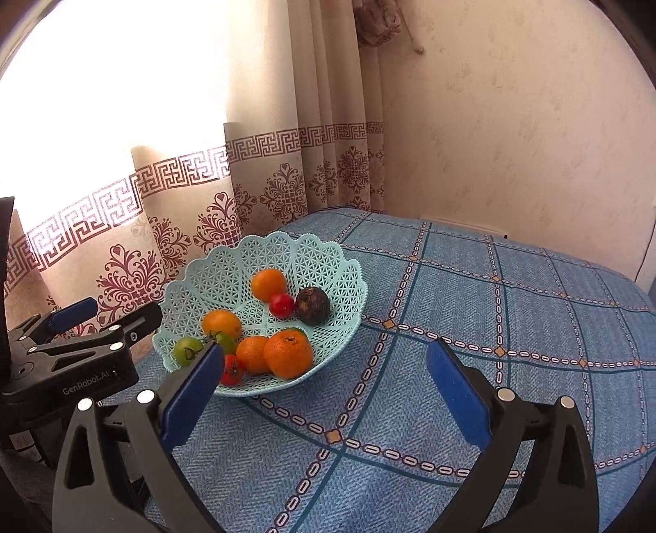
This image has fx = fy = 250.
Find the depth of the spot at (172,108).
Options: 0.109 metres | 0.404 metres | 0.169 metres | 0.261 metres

0.261 metres

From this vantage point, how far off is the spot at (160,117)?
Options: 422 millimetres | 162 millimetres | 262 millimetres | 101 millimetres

262 millimetres

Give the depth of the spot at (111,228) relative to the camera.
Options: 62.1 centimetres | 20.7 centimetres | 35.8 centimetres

20.7 centimetres

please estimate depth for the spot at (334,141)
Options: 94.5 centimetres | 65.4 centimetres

65.4 centimetres

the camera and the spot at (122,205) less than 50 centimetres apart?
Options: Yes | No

Yes

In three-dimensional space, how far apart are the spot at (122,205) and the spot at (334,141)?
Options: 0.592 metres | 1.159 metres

0.592 metres

